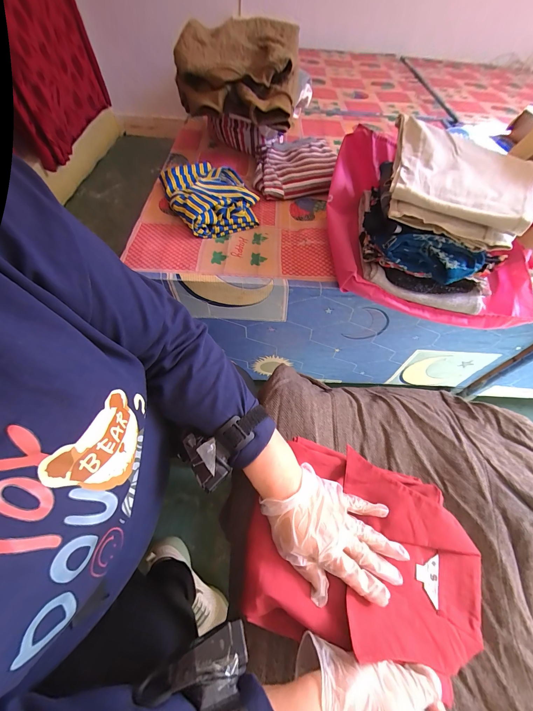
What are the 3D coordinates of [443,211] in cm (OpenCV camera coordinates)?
(26.8, -21.8, 41.0)

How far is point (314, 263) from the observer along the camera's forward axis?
56.3 cm

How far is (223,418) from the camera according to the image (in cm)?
32.6

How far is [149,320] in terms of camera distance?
0.29 metres

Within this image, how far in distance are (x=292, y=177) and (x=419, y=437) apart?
2.121ft

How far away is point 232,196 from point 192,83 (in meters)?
0.28

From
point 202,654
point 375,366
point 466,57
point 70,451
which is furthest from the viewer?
point 466,57

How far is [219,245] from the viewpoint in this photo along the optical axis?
1.913ft

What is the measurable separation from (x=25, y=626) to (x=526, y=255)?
831 mm

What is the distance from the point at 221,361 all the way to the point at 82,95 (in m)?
2.03

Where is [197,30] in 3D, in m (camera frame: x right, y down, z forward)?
(-0.162, -0.759, 0.633)

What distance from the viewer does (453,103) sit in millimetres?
1082

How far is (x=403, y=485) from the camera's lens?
0.38 metres

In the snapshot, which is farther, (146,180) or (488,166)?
(146,180)

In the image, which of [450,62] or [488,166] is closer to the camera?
[488,166]

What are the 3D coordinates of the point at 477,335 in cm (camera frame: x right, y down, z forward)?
(49.8, -4.8, 63.9)

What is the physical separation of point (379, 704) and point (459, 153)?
741mm

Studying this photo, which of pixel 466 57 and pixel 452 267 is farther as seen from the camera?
pixel 466 57

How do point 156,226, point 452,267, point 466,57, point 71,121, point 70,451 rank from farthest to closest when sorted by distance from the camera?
point 71,121, point 466,57, point 156,226, point 452,267, point 70,451

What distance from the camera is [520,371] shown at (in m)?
0.73

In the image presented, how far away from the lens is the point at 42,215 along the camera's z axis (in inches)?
7.84

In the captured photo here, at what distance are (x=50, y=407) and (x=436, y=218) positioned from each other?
1.749 ft

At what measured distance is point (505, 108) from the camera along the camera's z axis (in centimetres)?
107.4
